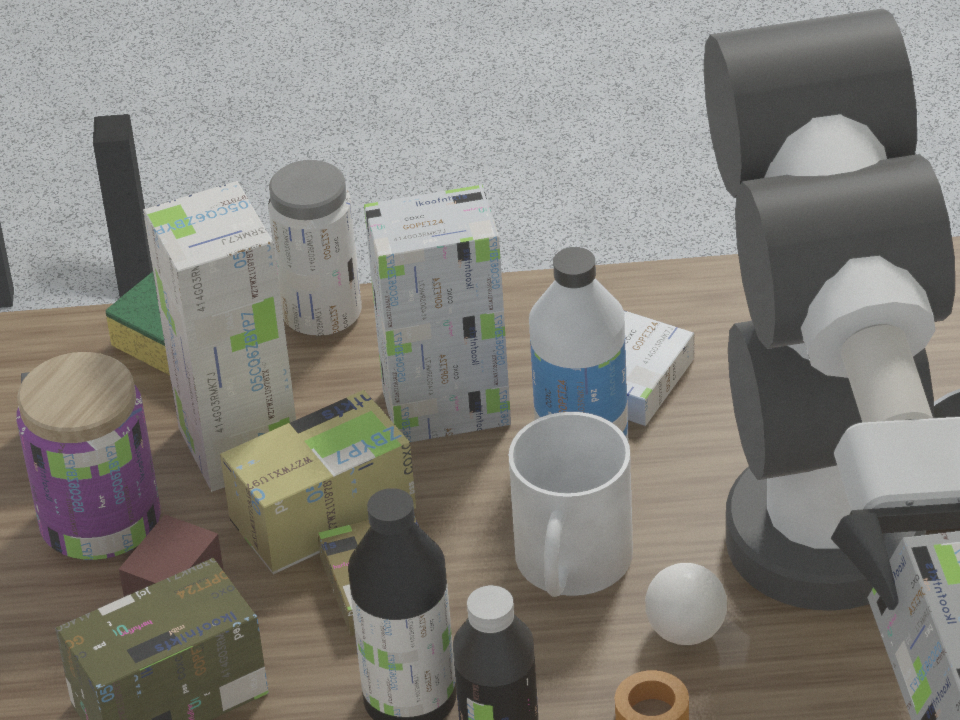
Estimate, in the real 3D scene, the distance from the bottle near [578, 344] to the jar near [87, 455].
0.35m

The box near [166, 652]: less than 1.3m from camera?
no

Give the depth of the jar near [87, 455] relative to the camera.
2.20m

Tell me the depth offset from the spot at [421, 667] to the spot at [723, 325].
0.33m

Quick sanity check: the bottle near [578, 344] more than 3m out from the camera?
no

